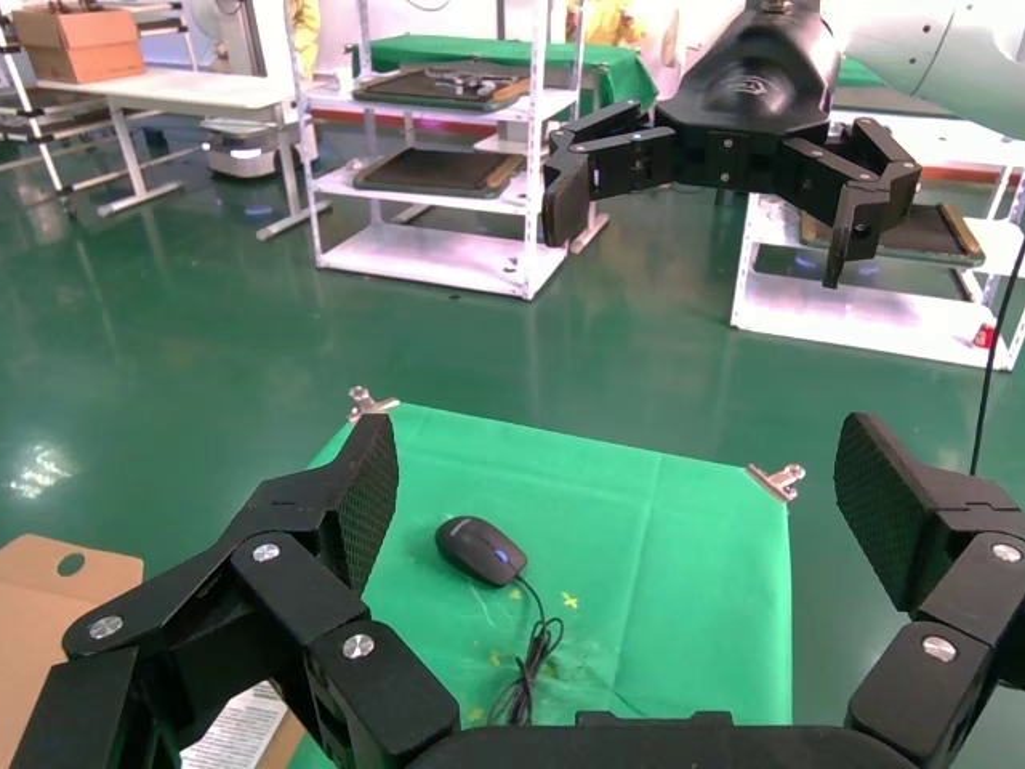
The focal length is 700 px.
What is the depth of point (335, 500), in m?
0.12
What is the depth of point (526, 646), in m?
0.68
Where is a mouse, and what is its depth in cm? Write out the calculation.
Location: (474, 545)
Edges: (443, 524), (516, 576)
Span in the image = √((516 - 443)² + (576 - 524)²) = 90 px
Actual span ≈ 9.9 cm
Distance = focal length · actual span / span in the image = 700 · 9.9 / 90 = 77.0 cm
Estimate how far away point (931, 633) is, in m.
0.09
